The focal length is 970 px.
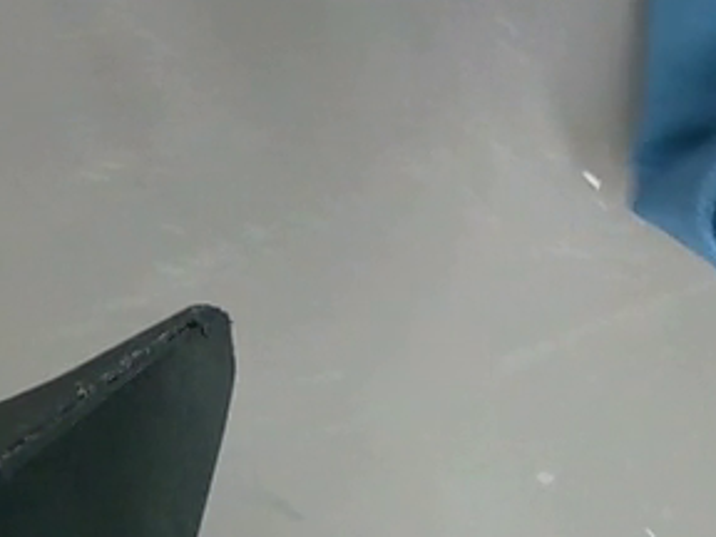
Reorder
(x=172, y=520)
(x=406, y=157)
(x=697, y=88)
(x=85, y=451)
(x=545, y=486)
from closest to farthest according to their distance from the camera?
(x=85, y=451) < (x=172, y=520) < (x=697, y=88) < (x=406, y=157) < (x=545, y=486)

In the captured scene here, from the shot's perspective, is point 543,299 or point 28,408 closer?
point 28,408

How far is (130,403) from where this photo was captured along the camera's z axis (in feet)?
0.38

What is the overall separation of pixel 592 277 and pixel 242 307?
0.09 metres

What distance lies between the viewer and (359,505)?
288 mm

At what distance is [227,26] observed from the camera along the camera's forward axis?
22.8 centimetres

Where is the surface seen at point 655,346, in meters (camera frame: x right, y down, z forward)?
(0.082, 0.022, 0.262)

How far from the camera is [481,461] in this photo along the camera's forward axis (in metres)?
0.28

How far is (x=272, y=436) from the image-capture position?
0.28 metres

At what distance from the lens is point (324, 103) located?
235 mm

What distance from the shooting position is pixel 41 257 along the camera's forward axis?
0.26 m

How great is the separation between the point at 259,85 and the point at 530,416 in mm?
118

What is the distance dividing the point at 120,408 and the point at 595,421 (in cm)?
18.6

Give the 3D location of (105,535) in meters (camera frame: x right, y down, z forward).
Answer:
(-0.027, 0.029, 0.112)

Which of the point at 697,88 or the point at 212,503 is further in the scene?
the point at 212,503

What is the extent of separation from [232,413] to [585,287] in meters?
0.10

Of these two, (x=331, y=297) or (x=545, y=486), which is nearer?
(x=331, y=297)

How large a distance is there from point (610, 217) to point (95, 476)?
168 mm

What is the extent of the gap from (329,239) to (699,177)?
3.77 inches

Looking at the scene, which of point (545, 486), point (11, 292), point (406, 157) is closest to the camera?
point (406, 157)

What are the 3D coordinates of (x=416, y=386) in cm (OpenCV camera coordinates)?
(1.7, 3.2, 26.9)

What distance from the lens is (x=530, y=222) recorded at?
0.25 metres

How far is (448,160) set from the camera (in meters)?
0.24
